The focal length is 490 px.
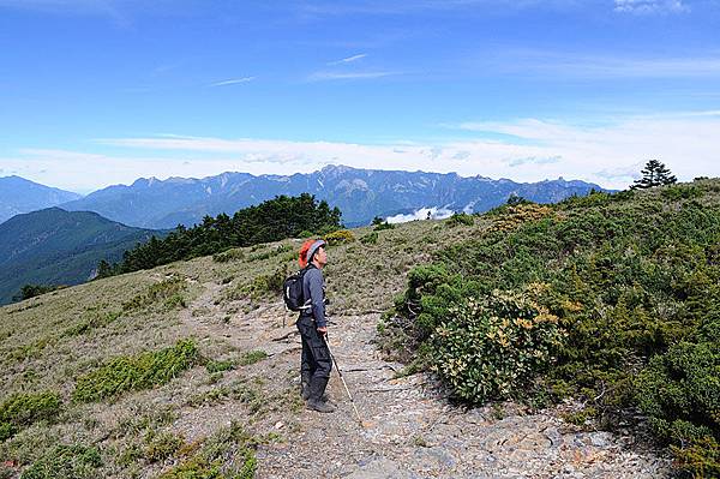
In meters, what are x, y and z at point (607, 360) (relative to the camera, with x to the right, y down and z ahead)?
(3.51, 1.72, 6.88)

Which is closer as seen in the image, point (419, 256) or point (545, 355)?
point (545, 355)

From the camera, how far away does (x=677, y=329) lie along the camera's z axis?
6664 millimetres

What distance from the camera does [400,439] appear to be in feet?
21.5

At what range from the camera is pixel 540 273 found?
428 inches

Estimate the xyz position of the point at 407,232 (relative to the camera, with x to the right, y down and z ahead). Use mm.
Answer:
(2675, -406, 27375)

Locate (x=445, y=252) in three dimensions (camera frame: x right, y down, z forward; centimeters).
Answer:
(284, 44, 1603)

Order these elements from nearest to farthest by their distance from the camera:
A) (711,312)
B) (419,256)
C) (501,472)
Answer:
(501,472) < (711,312) < (419,256)

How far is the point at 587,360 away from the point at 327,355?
384 cm

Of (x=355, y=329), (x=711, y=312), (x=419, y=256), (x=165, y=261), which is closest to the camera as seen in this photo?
(x=711, y=312)

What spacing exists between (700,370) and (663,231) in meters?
8.44

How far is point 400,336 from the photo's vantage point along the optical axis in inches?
411

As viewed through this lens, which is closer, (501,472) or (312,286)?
(501,472)

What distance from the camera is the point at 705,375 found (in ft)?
17.5

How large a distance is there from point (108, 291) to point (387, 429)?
3028 cm

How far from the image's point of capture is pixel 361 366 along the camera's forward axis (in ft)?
31.5

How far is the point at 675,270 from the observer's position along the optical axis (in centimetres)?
889

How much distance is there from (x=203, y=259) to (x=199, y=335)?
87.8 ft

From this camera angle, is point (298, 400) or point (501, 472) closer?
point (501, 472)

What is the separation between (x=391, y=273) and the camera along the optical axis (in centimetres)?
1730

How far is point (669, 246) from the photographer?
1083cm

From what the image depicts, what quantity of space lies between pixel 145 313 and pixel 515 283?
52.2 ft

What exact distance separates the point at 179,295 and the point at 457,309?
1665 centimetres
